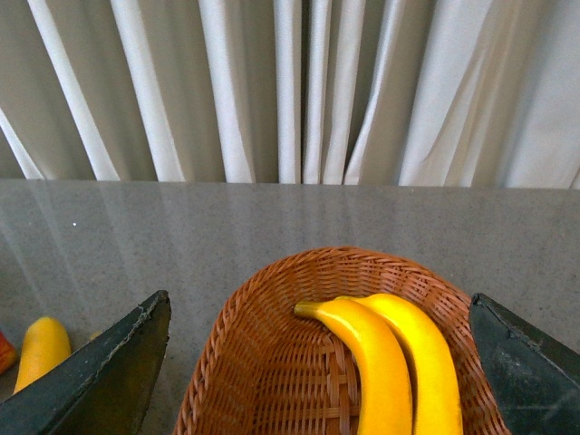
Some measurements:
depth reading for the surface at 270,348 (inches) = 13.9
depth to the surface at 526,104 (inches) = 22.3
closest between the surface at 133,299 and the surface at 67,215 = surface at 133,299
measured depth of the surface at 277,273 (inches) = 14.8
the surface at 198,216 z distance from camera (inches) = 23.2
